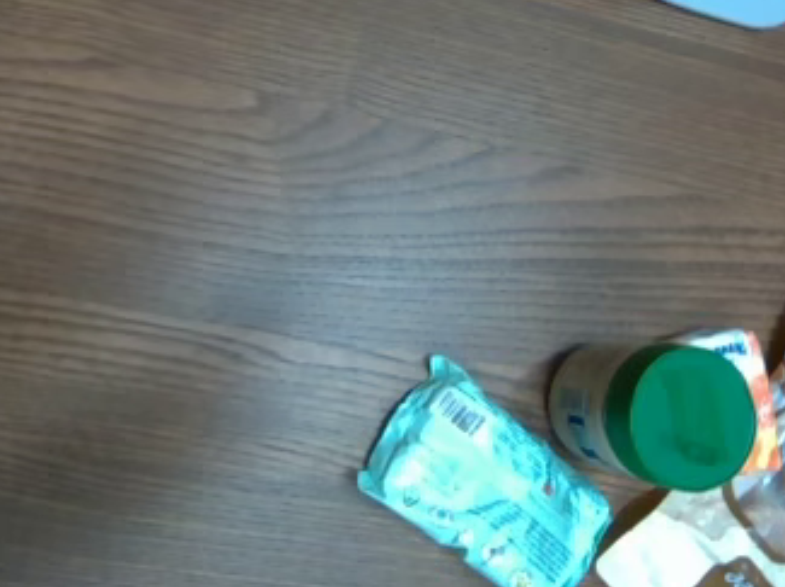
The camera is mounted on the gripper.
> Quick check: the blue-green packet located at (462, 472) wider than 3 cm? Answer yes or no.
Yes.
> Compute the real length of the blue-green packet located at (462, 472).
Around 12.1 cm.
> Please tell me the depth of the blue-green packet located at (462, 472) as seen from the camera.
Around 39.0 cm.
